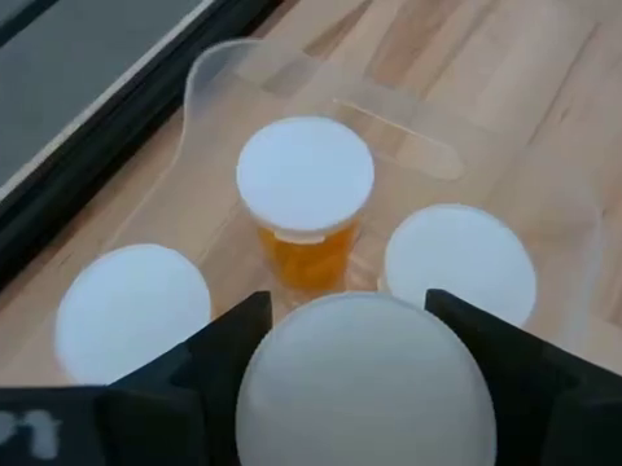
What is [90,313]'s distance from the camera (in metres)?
0.120

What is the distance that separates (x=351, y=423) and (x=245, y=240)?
148mm

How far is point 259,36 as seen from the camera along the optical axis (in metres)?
0.262

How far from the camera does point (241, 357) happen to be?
75 mm

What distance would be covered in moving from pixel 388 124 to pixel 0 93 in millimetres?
1509

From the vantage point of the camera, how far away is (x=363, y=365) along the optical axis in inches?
2.70

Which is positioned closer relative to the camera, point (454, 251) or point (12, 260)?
point (454, 251)

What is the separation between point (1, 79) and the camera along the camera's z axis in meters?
1.323

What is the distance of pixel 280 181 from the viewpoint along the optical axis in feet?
0.455

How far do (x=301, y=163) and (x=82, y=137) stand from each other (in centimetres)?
13.7

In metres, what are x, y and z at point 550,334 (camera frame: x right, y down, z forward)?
(0.110, 0.047, 0.189)

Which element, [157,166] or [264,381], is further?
[157,166]

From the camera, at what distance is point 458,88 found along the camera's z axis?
0.248m

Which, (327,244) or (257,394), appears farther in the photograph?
(327,244)

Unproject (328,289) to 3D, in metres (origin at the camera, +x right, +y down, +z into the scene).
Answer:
(0.008, 0.026, 0.192)

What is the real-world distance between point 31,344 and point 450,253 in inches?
7.19

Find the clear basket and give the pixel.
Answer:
(215,78)

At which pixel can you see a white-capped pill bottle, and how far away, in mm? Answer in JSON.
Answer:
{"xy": [366, 381], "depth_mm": 68}

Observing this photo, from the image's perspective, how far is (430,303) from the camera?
3.97 inches
